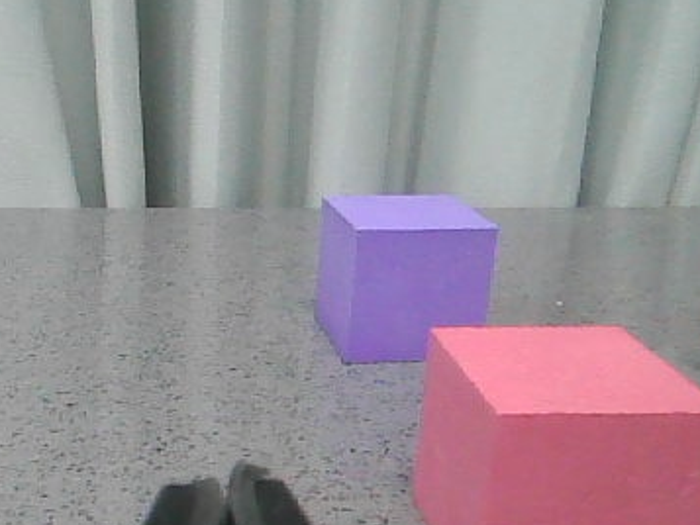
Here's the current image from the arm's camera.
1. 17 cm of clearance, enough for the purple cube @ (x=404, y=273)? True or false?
True
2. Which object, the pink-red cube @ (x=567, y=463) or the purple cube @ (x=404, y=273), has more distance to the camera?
The purple cube
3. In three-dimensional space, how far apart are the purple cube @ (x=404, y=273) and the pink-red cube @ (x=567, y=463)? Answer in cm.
Approx. 16.6 cm
